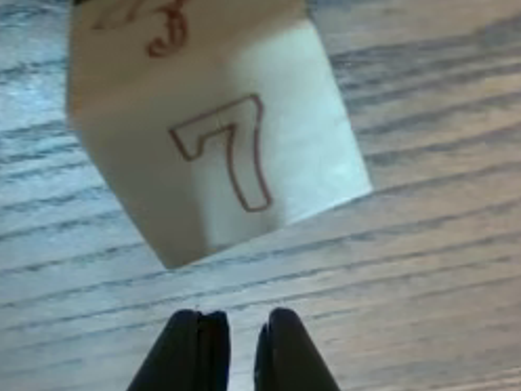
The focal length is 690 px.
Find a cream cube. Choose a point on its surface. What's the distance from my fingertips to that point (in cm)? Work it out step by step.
Where the fingertips would meet: at (212, 349), depth ≈ 9.5 cm
Cream cube: at (204, 101), depth ≈ 7.9 cm
Forward = object depth − fingertip depth = 7.9 − 9.5 = -1.6 cm
Right of the fingertips ≈ -0.1 cm
Down from the fingertips ≈ -3.4 cm
Straight-line distance = √(forward² + right² + down²) = √((-1.6)² + (-0.1)² + (-3.4)²) = 3.8 cm
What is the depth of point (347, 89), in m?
0.117
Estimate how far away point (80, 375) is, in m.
0.150
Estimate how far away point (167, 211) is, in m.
0.085
